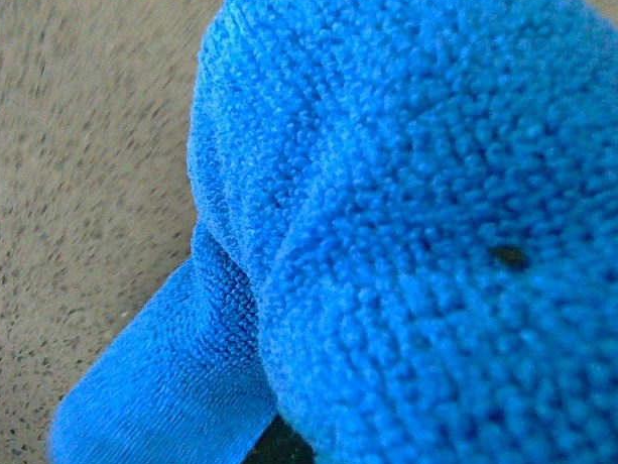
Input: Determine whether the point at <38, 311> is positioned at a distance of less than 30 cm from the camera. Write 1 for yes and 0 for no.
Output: 1
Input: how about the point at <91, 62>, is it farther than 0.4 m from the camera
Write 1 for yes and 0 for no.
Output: 0
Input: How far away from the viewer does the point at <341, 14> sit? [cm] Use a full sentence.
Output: The distance from the camera to the point at <341, 14> is 6.2 cm.
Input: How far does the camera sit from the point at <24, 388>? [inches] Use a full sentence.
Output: The z-distance from the camera to the point at <24, 388> is 7.5 in.
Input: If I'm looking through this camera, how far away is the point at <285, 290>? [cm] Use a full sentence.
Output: The point at <285, 290> is at a depth of 6.2 cm.
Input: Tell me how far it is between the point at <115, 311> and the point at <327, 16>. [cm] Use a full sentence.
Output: The distance from the point at <115, 311> to the point at <327, 16> is 18.4 cm.
